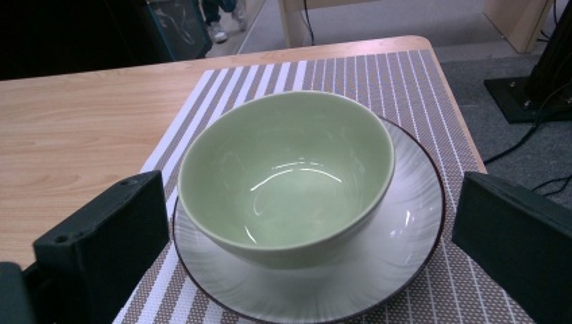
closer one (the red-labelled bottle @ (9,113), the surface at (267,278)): not in this picture
Distance (the white plate @ (405,249), the surface at (536,272)): 12 cm
pixel of the striped placemat: (405,74)
the pale green bowl @ (290,168) camera depth: 23 cm
